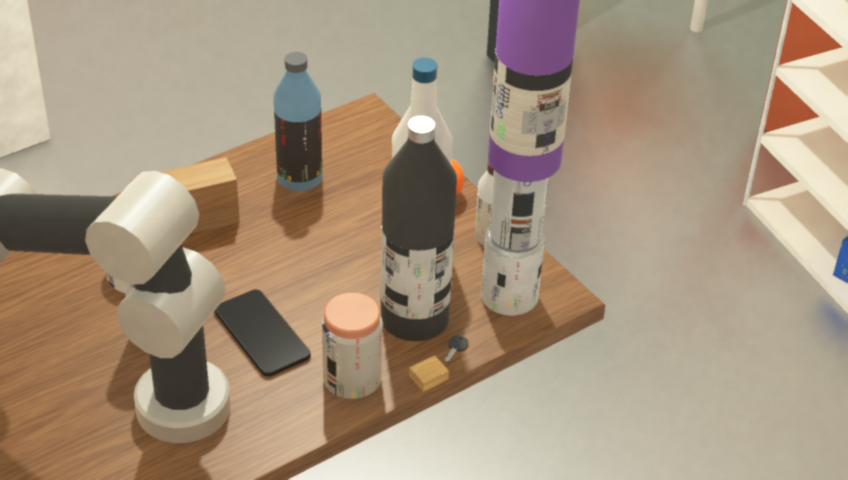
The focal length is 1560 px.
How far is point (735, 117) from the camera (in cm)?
339.0
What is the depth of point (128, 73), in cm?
344.5
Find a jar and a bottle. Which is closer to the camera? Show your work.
Jar: pixel (352, 345), depth ≈ 182.0 cm
Bottle: pixel (298, 126), depth ≈ 209.4 cm
Compare the depths: 182.0 < 209.4
Closer to the camera: jar
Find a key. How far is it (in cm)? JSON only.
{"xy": [456, 346], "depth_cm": 195.4}
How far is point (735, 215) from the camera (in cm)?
315.1
